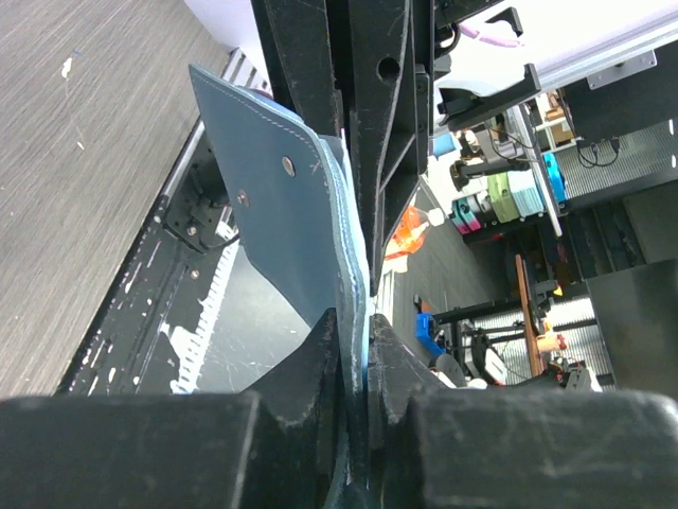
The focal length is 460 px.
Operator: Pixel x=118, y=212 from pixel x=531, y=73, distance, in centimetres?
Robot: 46.3
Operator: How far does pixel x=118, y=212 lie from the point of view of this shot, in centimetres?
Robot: 50.6
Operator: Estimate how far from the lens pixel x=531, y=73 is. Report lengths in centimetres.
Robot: 46.5
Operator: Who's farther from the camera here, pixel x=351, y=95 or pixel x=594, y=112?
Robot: pixel x=594, y=112
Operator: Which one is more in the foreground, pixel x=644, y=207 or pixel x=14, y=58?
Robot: pixel x=14, y=58
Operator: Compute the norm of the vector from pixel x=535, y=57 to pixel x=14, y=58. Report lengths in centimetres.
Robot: 72.2
